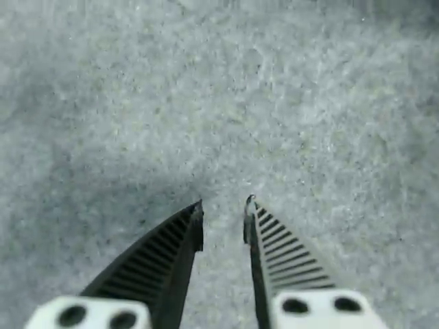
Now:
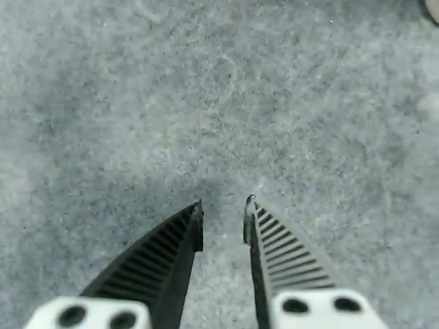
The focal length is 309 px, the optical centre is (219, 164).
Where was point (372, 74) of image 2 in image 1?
[398, 73]
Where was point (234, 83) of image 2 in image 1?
[263, 74]
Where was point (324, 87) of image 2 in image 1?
[351, 83]
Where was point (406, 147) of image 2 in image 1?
[425, 145]
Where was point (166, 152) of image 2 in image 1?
[192, 137]
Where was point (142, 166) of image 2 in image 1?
[168, 149]
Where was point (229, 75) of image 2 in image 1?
[258, 66]
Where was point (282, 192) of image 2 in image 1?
[302, 181]
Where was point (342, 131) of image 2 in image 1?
[365, 126]
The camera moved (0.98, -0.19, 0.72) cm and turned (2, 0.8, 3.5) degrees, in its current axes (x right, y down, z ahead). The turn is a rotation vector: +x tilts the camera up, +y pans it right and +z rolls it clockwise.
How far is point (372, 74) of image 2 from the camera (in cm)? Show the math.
Match in image 1: (398, 73)
Lens distortion: small
Without the rotation = (398, 73) rotated by (-2, -0.8, -3.5) degrees = (385, 75)
Disparity in x = 385 - 372 = 13 px
Pixels from centre = 385 - 219 = 166 px
Depth = (focal length × move right - pixels from centre × move ahead) / disparity = (309 × 0.98 - 166 × 0.72) / 13 = (302.82 - 119.52) / 13 = 183.3 / 13 = 14.1 cm
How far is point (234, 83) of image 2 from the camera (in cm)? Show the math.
Match in image 1: (263, 74)
Lens distortion: small
Without the rotation = (263, 74) rotated by (-2, -0.8, -3.5) degrees = (253, 83)
Disparity in x = 253 - 234 = 19 px
Pixels from centre = 253 - 219 = 34 px
Depth = (focal length × move right - pixels from centre × move ahead) / disparity = (309 × 0.98 - 34 × 0.72) / 19 = (302.82 - 24.48) / 19 = 278.34 / 19 = 14.6 cm
